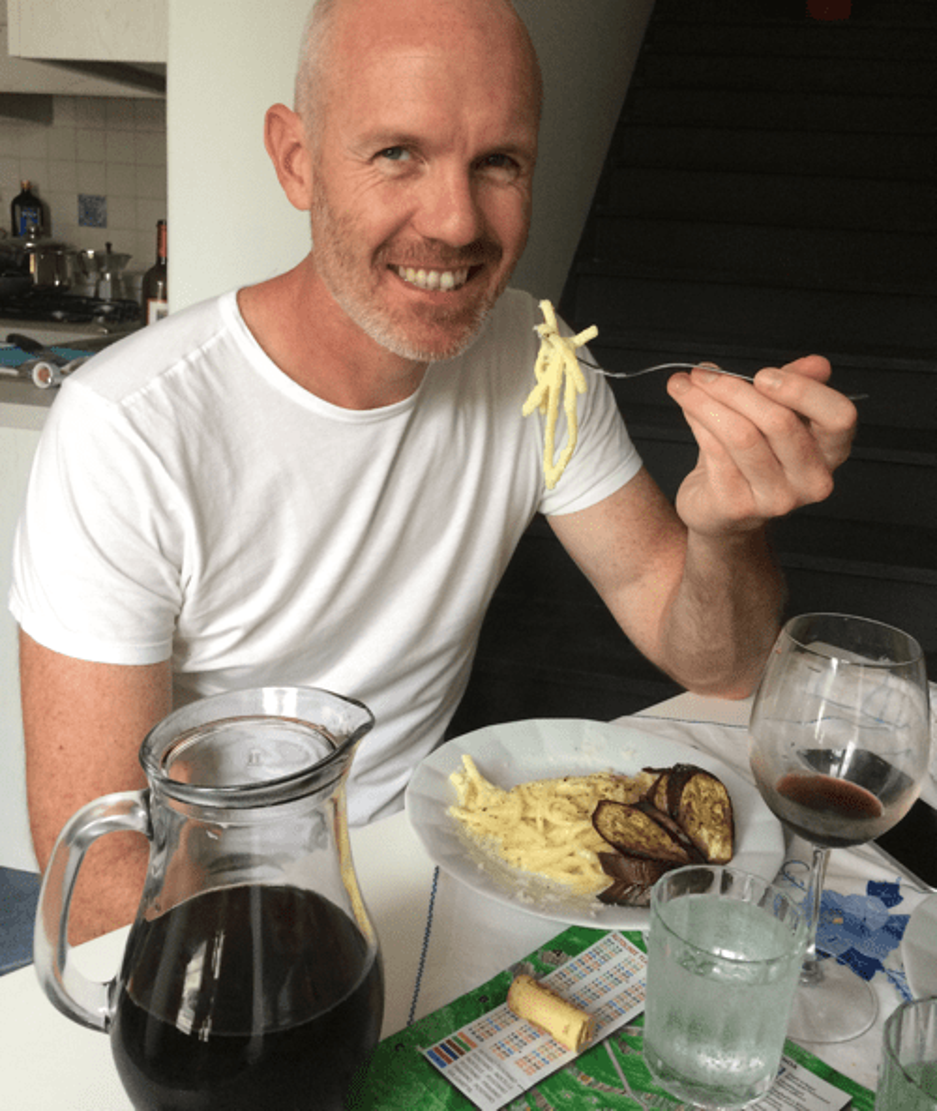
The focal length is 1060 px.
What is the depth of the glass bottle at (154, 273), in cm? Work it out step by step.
Opposite edges: (159, 220), (158, 320)
Physical size ≈ 33.1 cm
Size in pixels = sqrt((159 - 158)^2 + (320 - 220)^2) = 100 px
Distance from the camera = focal length * physical size / size in pixels = 1060 * 33.1 / 100 = 350.9 cm
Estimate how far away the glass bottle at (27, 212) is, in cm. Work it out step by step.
Opposite edges: (23, 180), (23, 236)
Physical size ≈ 23.2 cm
Size in pixels = 236 - 180 = 56 px
Distance from the camera = focal length * physical size / size in pixels = 1060 * 23.2 / 56 = 439.1 cm
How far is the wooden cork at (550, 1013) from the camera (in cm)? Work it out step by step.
Opposite edges: (509, 988), (590, 1039)
Physical size ≈ 6.2 cm
Size in pixels = sqrt((590 - 509)^2 + (1039 - 988)^2) = 96 px
Distance from the camera = focal length * physical size / size in pixels = 1060 * 6.2 / 96 = 68.5 cm
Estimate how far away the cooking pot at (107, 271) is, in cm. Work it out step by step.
Opposite edges: (107, 242), (107, 300)
Physical size ≈ 23.8 cm
Size in pixels = 300 - 242 = 58 px
Distance from the camera = focal length * physical size / size in pixels = 1060 * 23.8 / 58 = 435.0 cm
